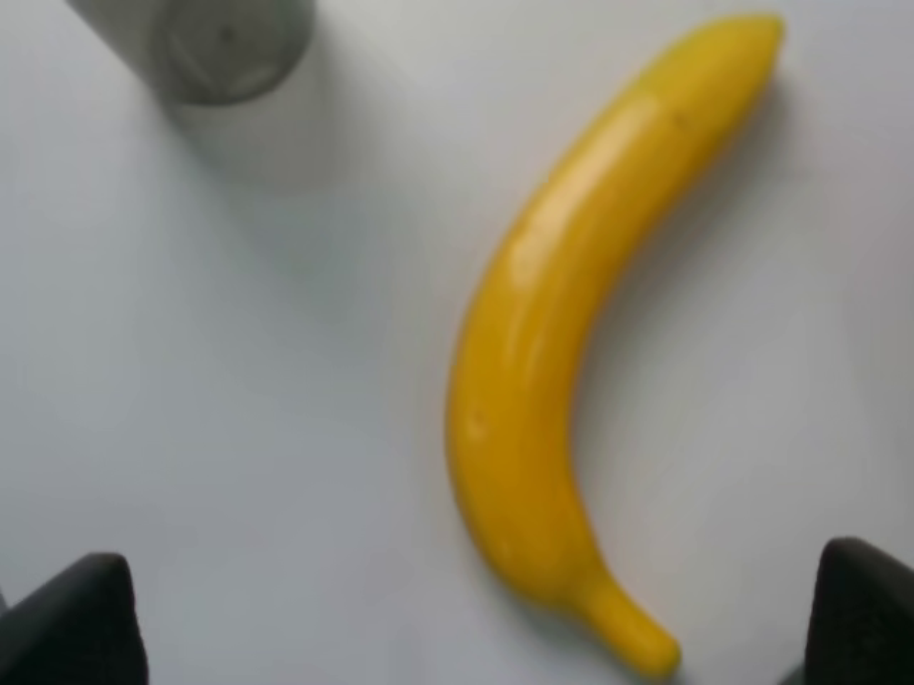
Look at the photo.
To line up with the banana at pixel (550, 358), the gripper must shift right.
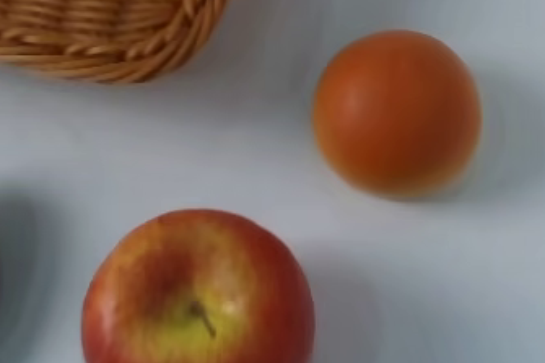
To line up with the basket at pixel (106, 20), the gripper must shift left.
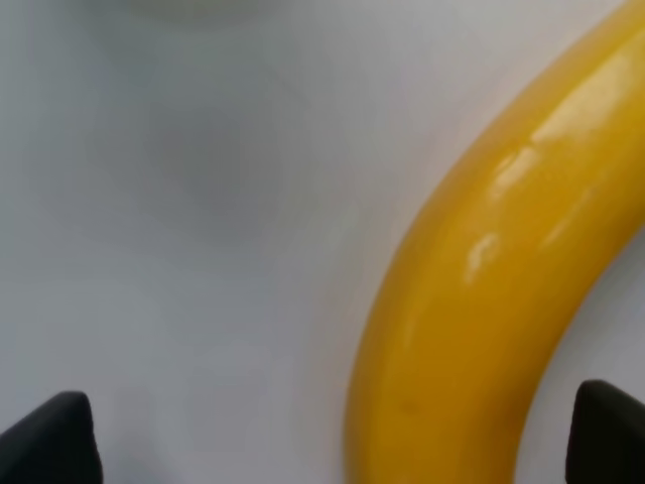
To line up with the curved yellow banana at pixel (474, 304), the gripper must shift right.
